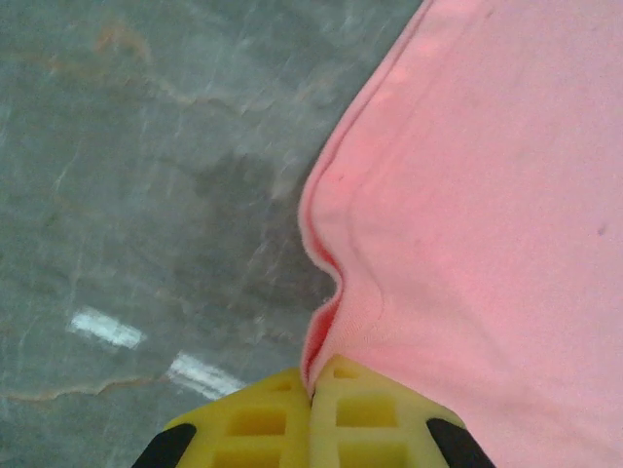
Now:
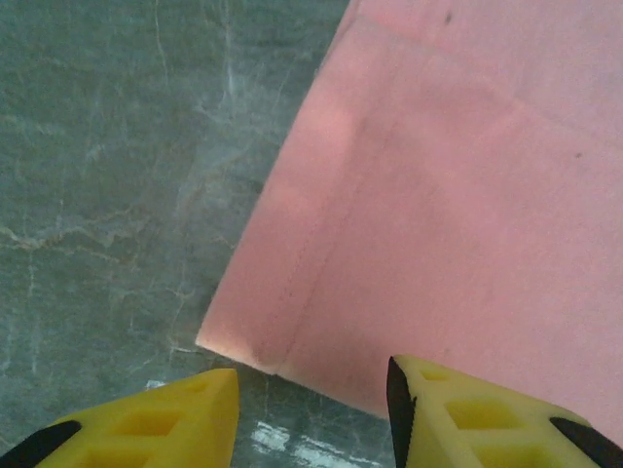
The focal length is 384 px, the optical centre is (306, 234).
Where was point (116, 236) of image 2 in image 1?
[248, 108]
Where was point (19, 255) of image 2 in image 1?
[172, 107]
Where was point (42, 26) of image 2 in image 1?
out of view
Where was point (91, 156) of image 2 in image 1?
[240, 45]
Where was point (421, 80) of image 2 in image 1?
[464, 50]
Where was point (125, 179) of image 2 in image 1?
[262, 68]
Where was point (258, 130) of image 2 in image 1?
[359, 56]
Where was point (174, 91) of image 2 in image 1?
[309, 14]
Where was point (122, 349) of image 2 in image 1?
[236, 191]
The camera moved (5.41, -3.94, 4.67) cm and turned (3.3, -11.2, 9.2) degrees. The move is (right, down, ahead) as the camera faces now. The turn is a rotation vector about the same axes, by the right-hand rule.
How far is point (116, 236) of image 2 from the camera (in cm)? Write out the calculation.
Match in image 1: (248, 108)
Lens distortion: small
Corrected for the turn = (248, 108) rotated by (-3.3, 11.2, -9.2) degrees = (307, 138)
Disparity in x = 307 − 116 = 191 px
Pixels from centre = 307 − 306 = 1 px
Depth = (focal length × move right − pixels from centre × move ahead) / disparity = (384 × 5.41 − 1 × 4.67) / 191 = (2077.44 − 4.67) / 191 = 2072.77 / 191 = 10.9 cm
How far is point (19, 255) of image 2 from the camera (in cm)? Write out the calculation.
Match in image 1: (172, 107)
Lens distortion: small
Corrected for the turn = (172, 107) rotated by (-3.3, 11.2, -9.2) degrees = (238, 152)
Disparity in x = 238 − 19 = 219 px
Pixels from centre = 238 − 306 = -68 px
Depth = (focal length × move right − pixels from centre × move ahead) / disparity = (384 × 5.41 − (-68) × 4.67) / 219 = (2077.44 − (-317.56)) / 219 = 2395 / 219 = 10.9 cm
